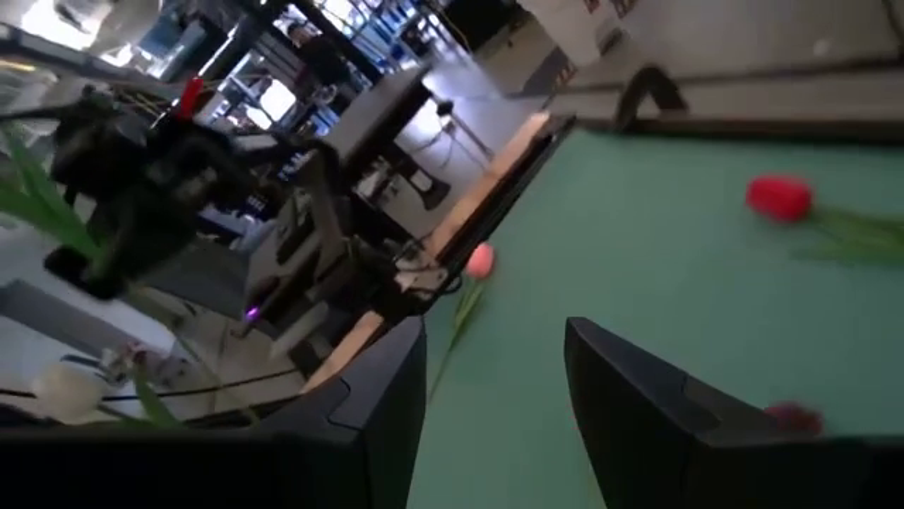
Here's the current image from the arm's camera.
[INFO] fingers to the red tulip at x=780, y=195 forward along the gripper's axis: 248 millimetres
[INFO] the red tulip at x=780, y=195 L/R of the jaws: right
